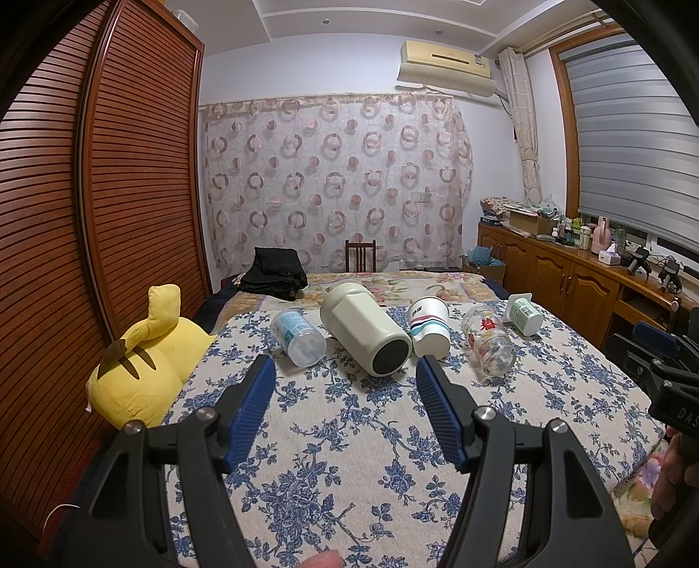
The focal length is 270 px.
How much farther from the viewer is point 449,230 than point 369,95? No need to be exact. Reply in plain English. Around 0.4 metres deeper.
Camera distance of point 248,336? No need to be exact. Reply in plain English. Roughly 0.4 metres from the viewpoint.
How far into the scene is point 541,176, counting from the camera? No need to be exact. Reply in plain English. Looks like 1.6 metres.
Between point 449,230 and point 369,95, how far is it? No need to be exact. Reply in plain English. About 1.3 metres, straight-line.
